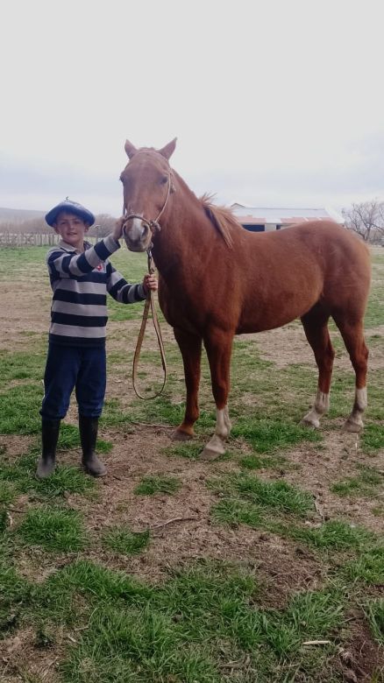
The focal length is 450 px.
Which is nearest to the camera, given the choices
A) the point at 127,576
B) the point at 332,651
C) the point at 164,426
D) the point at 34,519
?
the point at 332,651

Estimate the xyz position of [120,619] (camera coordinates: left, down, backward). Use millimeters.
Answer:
(338, 1317, -2109)

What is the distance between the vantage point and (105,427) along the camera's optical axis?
445 centimetres

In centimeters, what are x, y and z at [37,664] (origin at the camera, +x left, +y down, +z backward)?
(66, 138, -191)

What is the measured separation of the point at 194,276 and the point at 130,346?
13.7 ft

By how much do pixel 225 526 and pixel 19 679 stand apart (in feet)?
4.68

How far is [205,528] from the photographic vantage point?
2.89 metres

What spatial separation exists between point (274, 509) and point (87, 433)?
1551 millimetres

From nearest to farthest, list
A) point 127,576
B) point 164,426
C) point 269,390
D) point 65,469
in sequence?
1. point 127,576
2. point 65,469
3. point 164,426
4. point 269,390

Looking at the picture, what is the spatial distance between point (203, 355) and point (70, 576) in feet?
16.5

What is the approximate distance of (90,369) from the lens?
338cm

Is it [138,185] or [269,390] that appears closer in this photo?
[138,185]

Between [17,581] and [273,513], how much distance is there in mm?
1647

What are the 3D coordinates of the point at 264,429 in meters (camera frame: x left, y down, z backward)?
(-0.71, 0.87, -4.41)

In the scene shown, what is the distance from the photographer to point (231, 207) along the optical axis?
441 cm

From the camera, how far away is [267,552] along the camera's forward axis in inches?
105

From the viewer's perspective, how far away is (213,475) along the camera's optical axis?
141 inches

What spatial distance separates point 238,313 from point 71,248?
5.20ft

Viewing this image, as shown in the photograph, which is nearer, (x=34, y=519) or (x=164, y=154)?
(x=34, y=519)

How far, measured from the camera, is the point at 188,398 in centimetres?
435

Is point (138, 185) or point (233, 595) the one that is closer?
point (233, 595)

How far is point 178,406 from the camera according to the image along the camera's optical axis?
5074 millimetres

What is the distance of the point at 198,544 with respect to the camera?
8.96 feet
